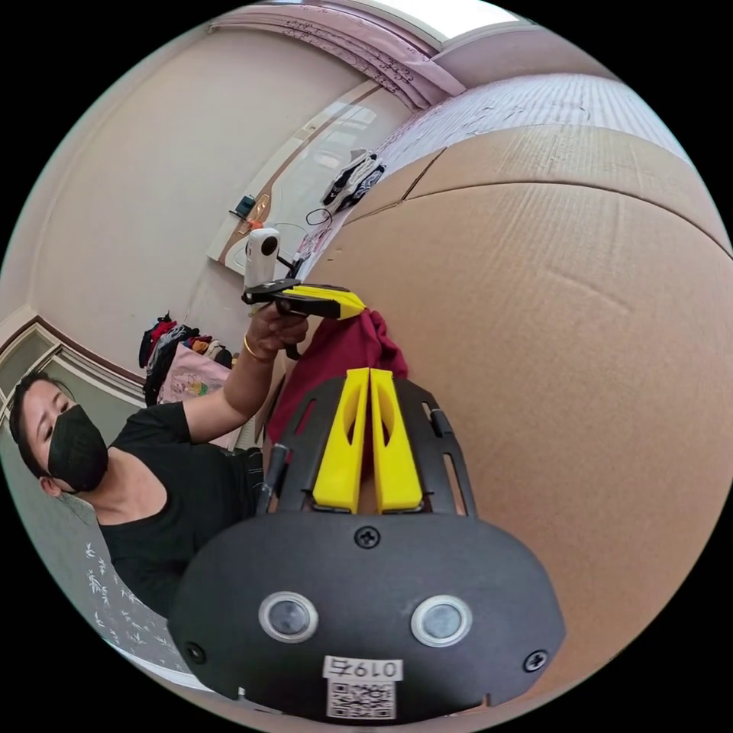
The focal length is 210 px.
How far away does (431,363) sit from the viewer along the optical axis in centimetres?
26.1

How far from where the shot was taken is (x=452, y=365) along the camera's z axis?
0.775 feet

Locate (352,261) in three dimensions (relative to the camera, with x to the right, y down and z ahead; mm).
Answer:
(-50, -355, 639)

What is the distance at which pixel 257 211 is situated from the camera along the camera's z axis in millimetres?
1383

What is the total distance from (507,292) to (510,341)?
0.213 ft

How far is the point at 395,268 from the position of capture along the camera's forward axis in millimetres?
420

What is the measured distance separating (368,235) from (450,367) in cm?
61.1

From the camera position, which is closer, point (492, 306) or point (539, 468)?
point (539, 468)

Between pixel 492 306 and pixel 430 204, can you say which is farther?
pixel 430 204

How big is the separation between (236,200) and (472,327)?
7.422 feet

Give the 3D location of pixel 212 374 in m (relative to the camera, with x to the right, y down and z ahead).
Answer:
(-1.288, 0.021, 1.507)

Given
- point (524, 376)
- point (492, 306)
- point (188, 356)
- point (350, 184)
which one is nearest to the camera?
point (524, 376)

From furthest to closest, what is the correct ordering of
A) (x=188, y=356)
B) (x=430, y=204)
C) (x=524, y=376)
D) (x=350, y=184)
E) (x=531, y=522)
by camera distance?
(x=188, y=356) > (x=350, y=184) > (x=430, y=204) > (x=524, y=376) > (x=531, y=522)

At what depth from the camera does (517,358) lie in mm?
179

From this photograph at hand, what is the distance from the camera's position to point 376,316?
33.6 cm

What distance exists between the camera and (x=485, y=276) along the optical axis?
0.787 feet

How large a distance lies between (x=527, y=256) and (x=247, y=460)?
0.95 meters

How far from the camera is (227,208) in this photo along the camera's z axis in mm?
1351

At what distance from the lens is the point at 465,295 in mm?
256

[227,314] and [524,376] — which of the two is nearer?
[524,376]

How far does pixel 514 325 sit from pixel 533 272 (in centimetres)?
7.4

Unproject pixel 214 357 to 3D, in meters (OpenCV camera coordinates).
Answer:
(-1.363, -0.126, 1.615)

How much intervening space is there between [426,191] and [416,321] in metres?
0.46
